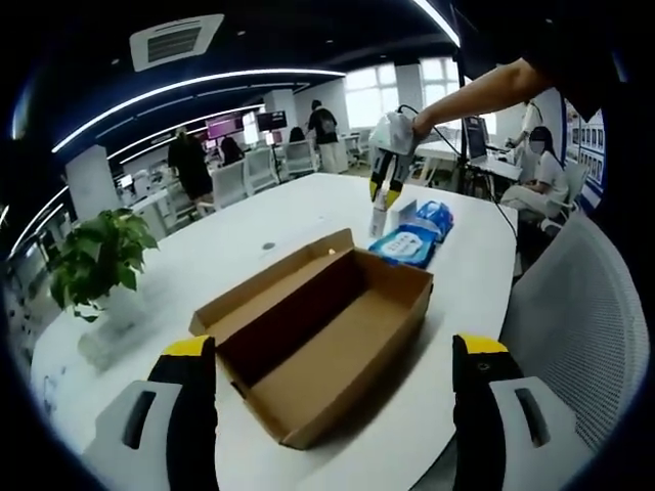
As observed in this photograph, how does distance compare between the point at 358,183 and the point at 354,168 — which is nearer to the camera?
the point at 358,183

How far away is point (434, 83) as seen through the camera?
3.514m

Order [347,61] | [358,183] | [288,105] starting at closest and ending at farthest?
[358,183] → [347,61] → [288,105]

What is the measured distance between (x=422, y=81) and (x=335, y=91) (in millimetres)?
2578

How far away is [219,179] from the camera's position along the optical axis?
1.795 metres

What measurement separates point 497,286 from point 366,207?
0.519 metres

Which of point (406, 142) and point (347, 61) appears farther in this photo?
point (347, 61)

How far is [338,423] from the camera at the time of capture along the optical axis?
7.89 inches

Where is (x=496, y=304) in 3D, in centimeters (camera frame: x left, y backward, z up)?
(-30.7, -31.4, -11.6)

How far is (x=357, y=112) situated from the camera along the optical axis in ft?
16.609

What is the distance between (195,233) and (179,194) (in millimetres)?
2301

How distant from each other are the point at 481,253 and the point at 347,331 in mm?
381

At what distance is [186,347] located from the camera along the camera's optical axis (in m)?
0.077

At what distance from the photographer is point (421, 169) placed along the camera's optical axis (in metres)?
2.342

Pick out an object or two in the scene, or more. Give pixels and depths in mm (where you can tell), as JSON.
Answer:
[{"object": "leafy green pot plant", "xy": [98, 261]}, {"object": "brown cardboard shoe box", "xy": [328, 337], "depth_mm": 326}]

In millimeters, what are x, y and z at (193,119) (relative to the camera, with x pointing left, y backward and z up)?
(4091, -4480, 3584)

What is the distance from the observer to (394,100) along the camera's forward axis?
14.261ft

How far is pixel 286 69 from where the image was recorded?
3.685 meters
